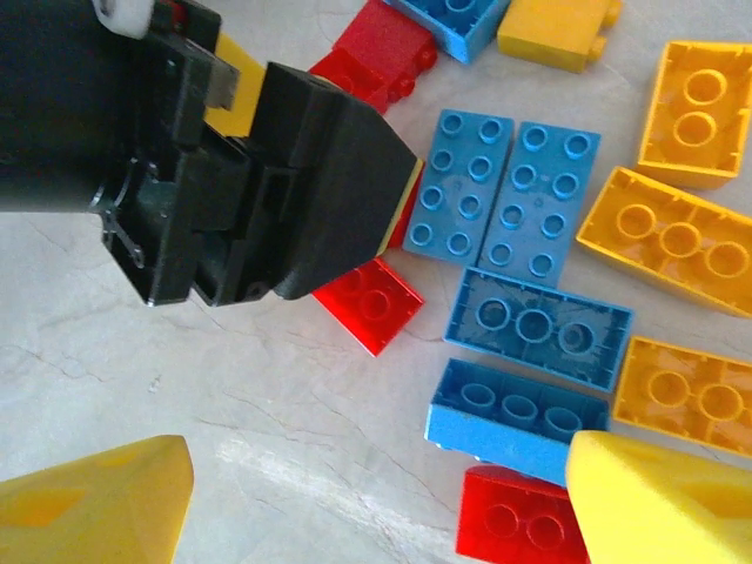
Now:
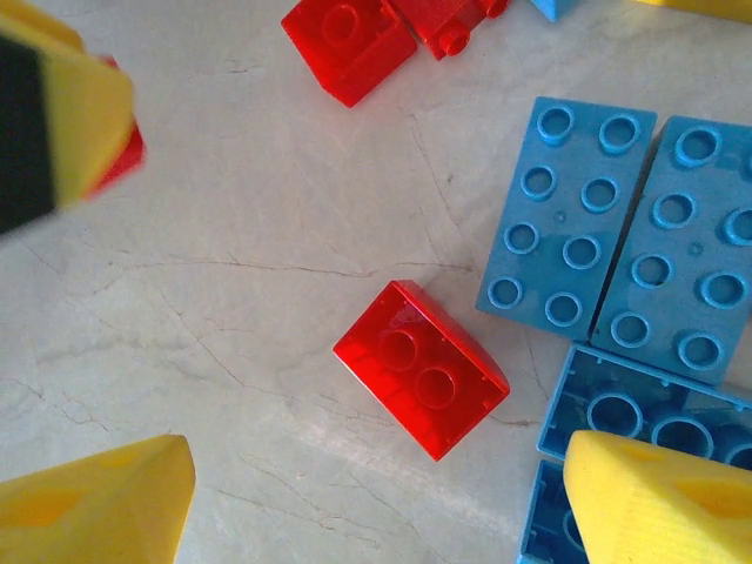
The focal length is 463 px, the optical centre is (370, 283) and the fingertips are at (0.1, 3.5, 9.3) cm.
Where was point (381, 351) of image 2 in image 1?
[338, 282]
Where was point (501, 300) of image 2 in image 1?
[418, 239]
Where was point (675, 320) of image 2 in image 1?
[526, 246]
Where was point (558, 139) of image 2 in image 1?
[454, 133]
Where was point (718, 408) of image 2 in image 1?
[553, 300]
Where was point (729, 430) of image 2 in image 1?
[560, 314]
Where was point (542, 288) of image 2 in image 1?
[445, 230]
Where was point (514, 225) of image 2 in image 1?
[427, 189]
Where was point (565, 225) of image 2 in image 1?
[459, 188]
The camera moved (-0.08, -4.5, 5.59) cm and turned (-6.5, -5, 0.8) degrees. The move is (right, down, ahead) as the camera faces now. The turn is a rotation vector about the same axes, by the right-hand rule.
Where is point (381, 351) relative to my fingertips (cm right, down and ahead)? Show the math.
In image 1: (338, 282)
Lens distortion: small
Corrected for the turn = (338, 282) rotated by (6.5, 5, -0.8) degrees = (378, 229)
Shift in y = 229 - 351 = -122 px
Pixels from centre = 229 - 283 = -54 px
Depth = (focal length × move down - pixels from centre × move ahead) / shift = (463 × (-4.5) - (-54) × 5.59) / (-122) = (-2083.5 - (-301.86)) / (-122) = -1781.64 / (-122) = 14.6 cm
Right of the camera = (x - centre x) × depth / focal length = (381 - 370) × 14.6 / 463 = 0.3 cm
Down from the camera = (y - centre y) × depth / focal length = (351 - 283) × 14.6 / 463 = 2.1 cm
Offset = (right, down, depth) - fingertips = (0.3, 2.1, 14.6) - (0.1, 3.5, 9.3) = (0.2, -1.4, 5.3) cm
Between the fingers? no
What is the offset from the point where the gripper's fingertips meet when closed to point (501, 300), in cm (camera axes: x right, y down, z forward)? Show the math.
In image 1: (418, 239)
Lens distortion: small
Corrected for the turn = (418, 239) rotated by (6.5, 5, -0.8) degrees = (460, 183)
Shift in y = 183 - 300 = -117 px
Pixels from centre = 183 - 283 = -100 px
Depth = (focal length × move down - pixels from centre × move ahead) / shift = (463 × (-4.5) - (-100) × 5.59) / (-117) = (-2083.5 - (-559)) / (-117) = -1524.5 / (-117) = 13.0 cm
Right of the camera = (x - centre x) × depth / focal length = (501 - 370) × 13.0 / 463 = 3.7 cm
Down from the camera = (y - centre y) × depth / focal length = (300 - 283) × 13.0 / 463 = 0.5 cm
Offset = (right, down, depth) - fingertips = (3.7, 0.5, 13.0) - (0.1, 3.5, 9.3) = (3.6, -3.0, 3.7) cm
Between the fingers? no
